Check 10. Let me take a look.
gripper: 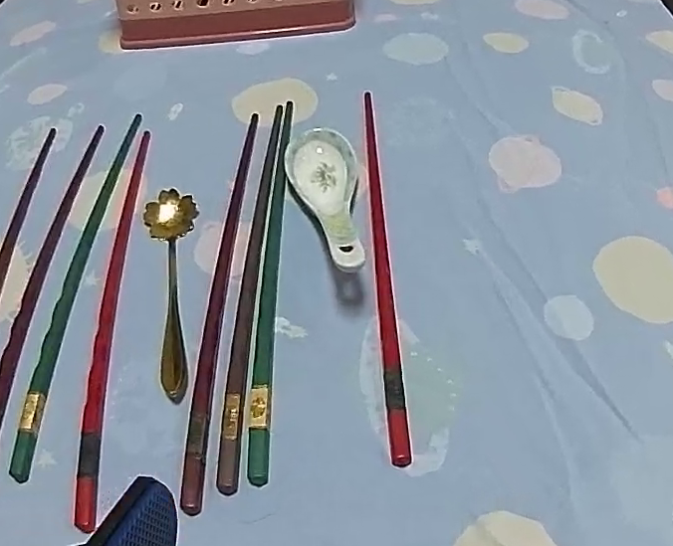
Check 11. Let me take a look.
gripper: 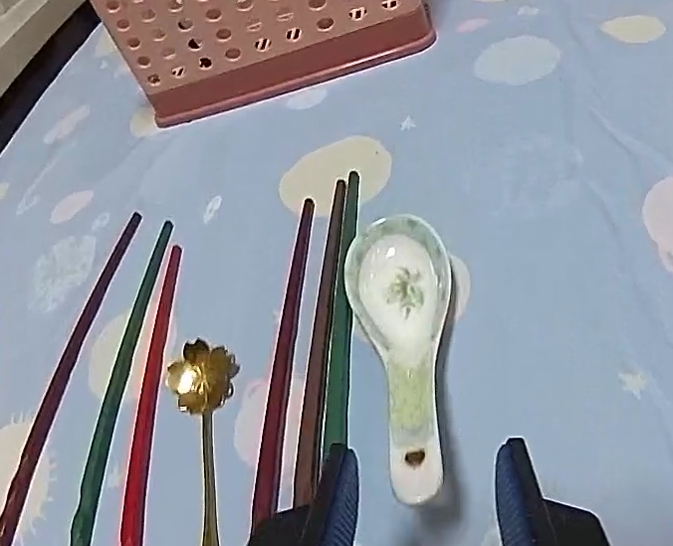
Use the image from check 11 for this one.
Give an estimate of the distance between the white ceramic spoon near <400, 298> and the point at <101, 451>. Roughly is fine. 13 cm.
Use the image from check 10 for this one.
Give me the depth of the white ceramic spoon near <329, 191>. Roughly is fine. 31 cm.
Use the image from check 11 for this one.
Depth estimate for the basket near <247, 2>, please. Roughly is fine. 32 cm.
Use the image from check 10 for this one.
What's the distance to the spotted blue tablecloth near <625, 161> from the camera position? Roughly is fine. 33 cm.
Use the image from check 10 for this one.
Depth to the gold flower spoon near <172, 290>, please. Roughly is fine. 28 cm.
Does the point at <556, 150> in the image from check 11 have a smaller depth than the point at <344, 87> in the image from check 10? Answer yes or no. Yes.
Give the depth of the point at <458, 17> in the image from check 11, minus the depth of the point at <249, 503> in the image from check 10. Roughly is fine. 14 cm.
